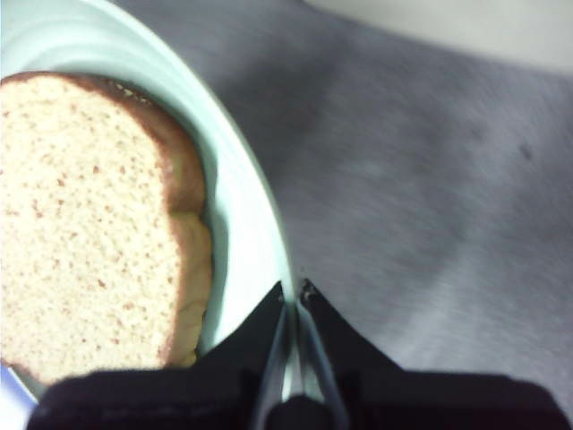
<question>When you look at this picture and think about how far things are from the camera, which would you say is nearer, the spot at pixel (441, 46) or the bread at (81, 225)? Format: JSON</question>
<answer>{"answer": "bread at (81, 225)"}</answer>
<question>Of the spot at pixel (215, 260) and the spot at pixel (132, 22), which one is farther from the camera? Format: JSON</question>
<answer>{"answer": "spot at pixel (215, 260)"}</answer>
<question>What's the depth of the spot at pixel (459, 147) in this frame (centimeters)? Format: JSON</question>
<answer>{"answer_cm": 21.4}</answer>
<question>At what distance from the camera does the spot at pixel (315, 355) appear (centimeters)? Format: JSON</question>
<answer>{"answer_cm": 9.2}</answer>
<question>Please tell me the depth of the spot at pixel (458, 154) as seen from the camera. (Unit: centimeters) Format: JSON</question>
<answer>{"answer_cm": 21.3}</answer>
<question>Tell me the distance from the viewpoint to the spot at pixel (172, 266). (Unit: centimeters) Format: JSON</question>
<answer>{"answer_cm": 14.9}</answer>
